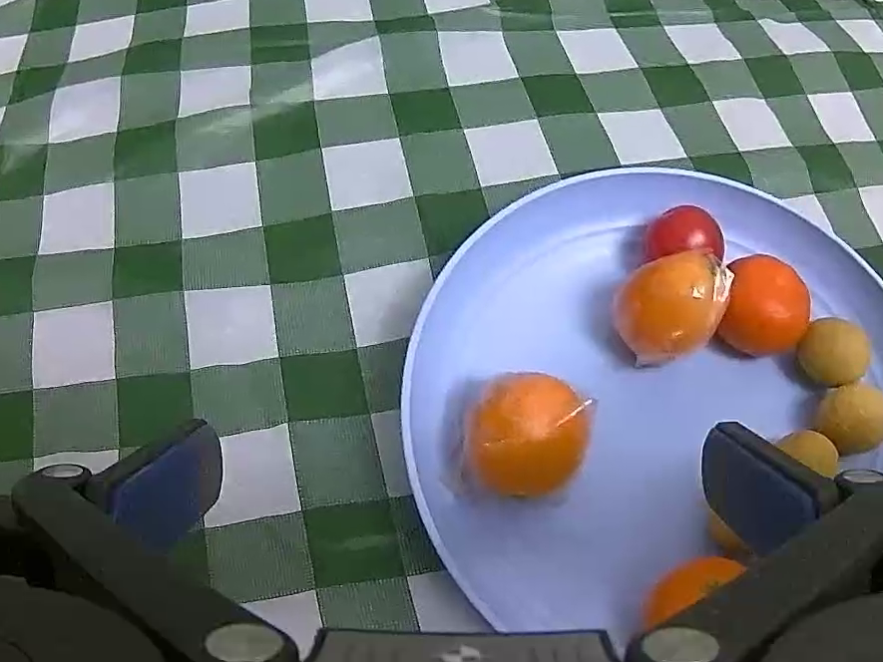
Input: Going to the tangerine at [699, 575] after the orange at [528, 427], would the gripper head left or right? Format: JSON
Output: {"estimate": "right"}
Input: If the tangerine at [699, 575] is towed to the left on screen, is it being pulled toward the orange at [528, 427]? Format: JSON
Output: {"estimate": "yes"}
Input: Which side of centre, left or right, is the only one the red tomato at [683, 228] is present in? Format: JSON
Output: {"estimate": "right"}
